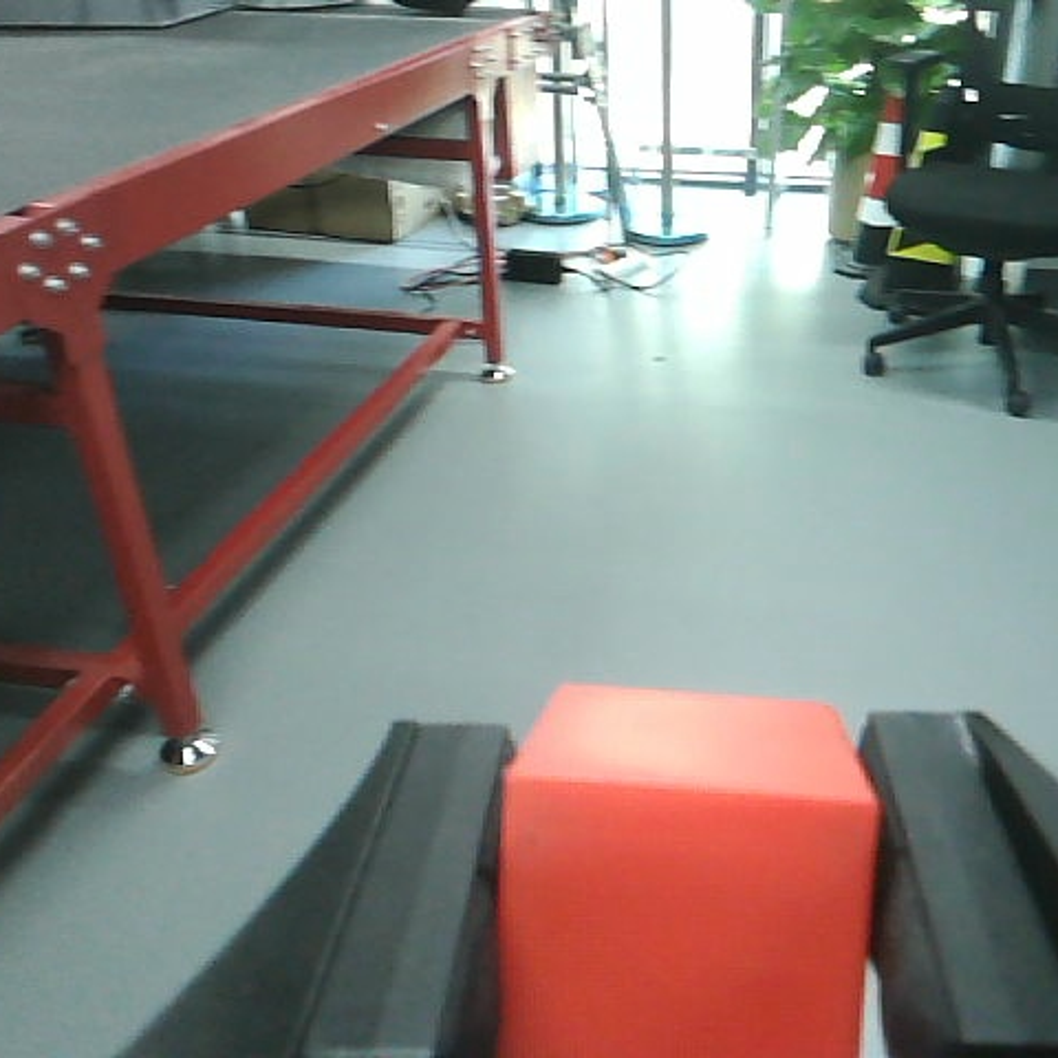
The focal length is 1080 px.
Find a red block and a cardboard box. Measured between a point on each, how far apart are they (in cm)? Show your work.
Red block: pixel (686, 865), depth ≈ 9.2 cm
Cardboard box: pixel (382, 219), depth ≈ 351.1 cm
Gap in the image plane ≈ 129.6 cm
Depth gap = 351.1 − 9.2 = 341.9 cm
Total distance = √(gap in the image plane² + depth gap²) = √(129.6² + 341.9²) = 365.6 cm
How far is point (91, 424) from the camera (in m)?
1.259
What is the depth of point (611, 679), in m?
1.647
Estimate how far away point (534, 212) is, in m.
3.749
